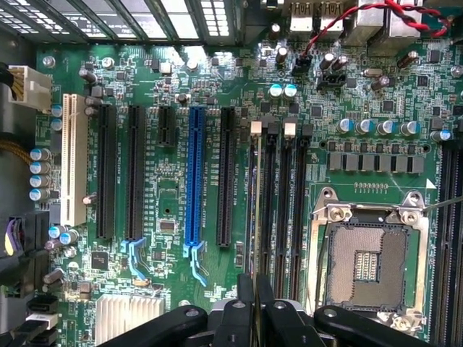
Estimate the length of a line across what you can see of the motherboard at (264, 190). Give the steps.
True size ≈ 27.2 cm
Edge pixels: (31, 195), (439, 188)
Size in pixels = √((439 − 31)² + (195 − 188)²) = 408 px
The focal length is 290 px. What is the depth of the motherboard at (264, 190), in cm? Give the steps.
Distance = focal length × true size ÷ size in pixels = 290 × 27.2 ÷ 408 = 19.3 cm
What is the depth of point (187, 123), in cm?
19.3
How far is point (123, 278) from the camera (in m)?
0.20
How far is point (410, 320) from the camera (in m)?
0.19
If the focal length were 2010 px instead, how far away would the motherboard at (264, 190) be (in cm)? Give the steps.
Distance = focal length × true size ÷ size in pixels = 2010 × 27.2 ÷ 408 = 134.0 cm
